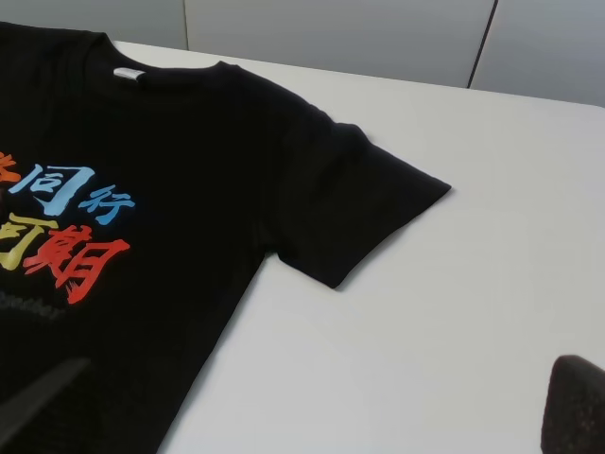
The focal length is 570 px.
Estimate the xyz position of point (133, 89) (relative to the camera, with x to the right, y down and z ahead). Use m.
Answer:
(-0.168, -0.136, 0.569)

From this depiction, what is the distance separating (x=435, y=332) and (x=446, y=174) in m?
0.186

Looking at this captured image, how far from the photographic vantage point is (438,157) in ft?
1.890

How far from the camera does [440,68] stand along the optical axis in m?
0.779

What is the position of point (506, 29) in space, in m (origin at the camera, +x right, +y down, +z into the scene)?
(0.250, -0.246, 0.722)

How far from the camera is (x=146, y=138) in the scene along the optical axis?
533 mm

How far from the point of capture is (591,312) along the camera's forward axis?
46.0 centimetres

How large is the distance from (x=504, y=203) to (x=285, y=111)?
0.741ft

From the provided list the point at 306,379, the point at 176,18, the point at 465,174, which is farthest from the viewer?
the point at 176,18

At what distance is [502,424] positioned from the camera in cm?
38.6

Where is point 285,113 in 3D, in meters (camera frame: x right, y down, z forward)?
(-0.019, -0.113, 0.566)

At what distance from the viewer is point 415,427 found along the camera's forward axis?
0.378 m

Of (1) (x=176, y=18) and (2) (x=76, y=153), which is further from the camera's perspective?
(1) (x=176, y=18)

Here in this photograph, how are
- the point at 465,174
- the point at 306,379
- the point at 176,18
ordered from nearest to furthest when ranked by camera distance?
the point at 306,379
the point at 465,174
the point at 176,18

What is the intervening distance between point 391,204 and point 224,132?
0.172 meters

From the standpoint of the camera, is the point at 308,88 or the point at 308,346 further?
the point at 308,88

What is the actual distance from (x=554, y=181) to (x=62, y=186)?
454 mm

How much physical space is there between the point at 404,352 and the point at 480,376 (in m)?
0.055

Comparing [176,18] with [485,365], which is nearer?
[485,365]

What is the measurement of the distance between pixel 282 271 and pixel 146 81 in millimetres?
256

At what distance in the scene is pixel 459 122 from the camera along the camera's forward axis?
2.042 feet

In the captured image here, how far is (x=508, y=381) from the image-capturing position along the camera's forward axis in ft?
1.340

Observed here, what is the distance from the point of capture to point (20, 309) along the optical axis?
1.313 feet
